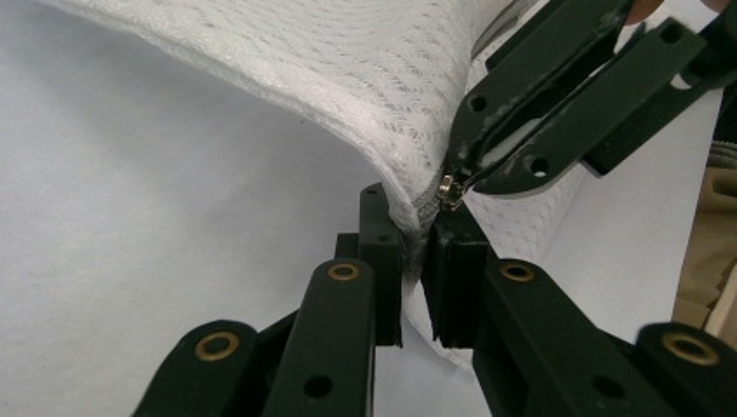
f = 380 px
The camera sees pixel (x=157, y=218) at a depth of 4.2 inches.
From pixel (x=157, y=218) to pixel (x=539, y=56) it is 4.0 inches.
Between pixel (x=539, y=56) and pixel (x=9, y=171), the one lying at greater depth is pixel (x=9, y=171).
